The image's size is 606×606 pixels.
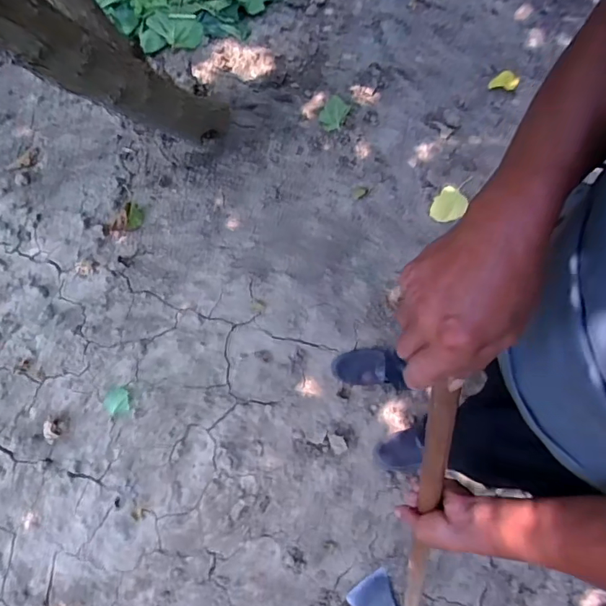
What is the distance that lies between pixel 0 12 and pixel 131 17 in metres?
1.408

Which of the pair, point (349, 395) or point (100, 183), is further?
point (100, 183)

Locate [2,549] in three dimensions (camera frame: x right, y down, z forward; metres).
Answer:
(-0.773, 0.635, 1.236)

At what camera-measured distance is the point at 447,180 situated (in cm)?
158.0

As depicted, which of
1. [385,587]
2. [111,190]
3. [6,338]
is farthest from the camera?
[111,190]

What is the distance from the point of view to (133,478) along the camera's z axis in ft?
4.177

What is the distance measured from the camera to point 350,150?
159.2 centimetres

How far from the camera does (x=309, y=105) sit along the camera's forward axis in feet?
5.380

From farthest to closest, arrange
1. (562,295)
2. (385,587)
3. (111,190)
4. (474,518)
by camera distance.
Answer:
(111,190)
(385,587)
(474,518)
(562,295)

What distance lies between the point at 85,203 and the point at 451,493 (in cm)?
137.4

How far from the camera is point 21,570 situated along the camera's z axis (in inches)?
47.94

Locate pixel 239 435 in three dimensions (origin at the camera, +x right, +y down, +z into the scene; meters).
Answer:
(-0.172, 0.361, 1.305)

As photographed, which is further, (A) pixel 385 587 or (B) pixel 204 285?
(B) pixel 204 285

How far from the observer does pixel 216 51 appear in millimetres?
1714

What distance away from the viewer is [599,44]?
0.338 meters

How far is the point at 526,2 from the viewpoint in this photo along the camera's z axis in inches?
75.59

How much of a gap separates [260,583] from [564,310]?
1.128m

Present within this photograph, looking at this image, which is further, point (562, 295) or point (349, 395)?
point (349, 395)

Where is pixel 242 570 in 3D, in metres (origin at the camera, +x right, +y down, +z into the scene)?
(-0.152, 0.674, 1.211)

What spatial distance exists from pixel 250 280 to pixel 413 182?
24.50 inches

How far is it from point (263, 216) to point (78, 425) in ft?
2.631

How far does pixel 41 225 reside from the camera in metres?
1.480

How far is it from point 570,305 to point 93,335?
1.285 m
